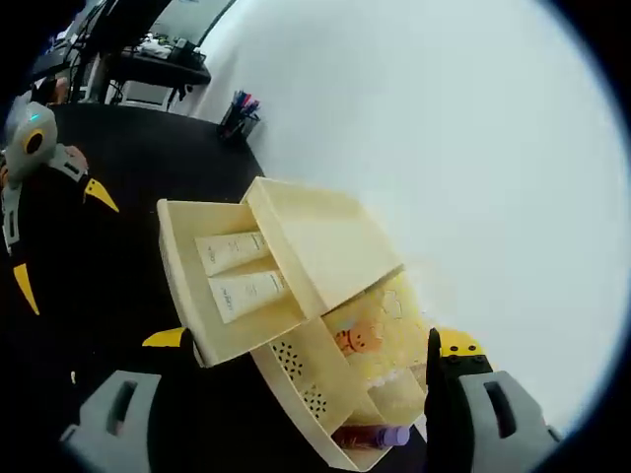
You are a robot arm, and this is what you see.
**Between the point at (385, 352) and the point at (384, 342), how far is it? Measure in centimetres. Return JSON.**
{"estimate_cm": 1.4}

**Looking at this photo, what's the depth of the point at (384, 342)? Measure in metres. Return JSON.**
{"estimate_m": 0.225}

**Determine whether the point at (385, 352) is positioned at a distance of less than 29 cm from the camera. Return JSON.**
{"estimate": true}

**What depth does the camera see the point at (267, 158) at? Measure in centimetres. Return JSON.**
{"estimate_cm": 49.7}

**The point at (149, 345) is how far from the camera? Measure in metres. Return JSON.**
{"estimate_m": 0.065}

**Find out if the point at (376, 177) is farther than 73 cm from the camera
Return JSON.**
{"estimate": false}

